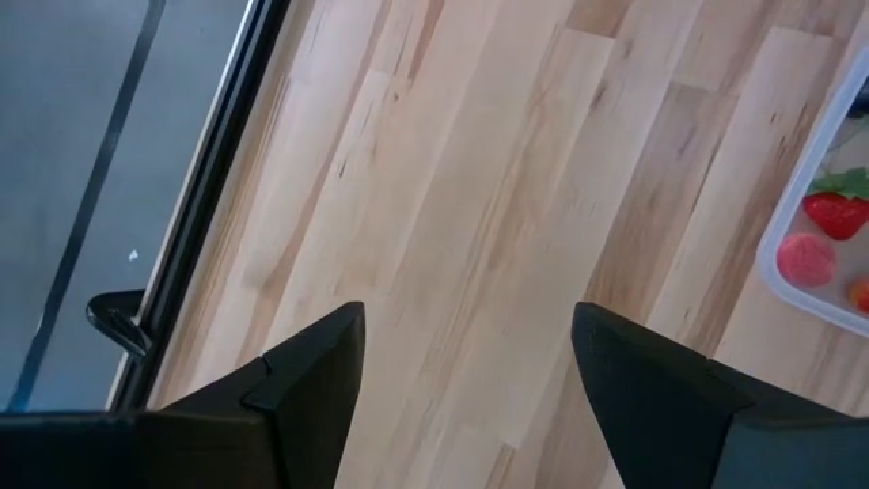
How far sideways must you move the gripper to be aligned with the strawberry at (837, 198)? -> Right: 21.2 cm
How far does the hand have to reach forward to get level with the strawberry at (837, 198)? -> 14.1 cm
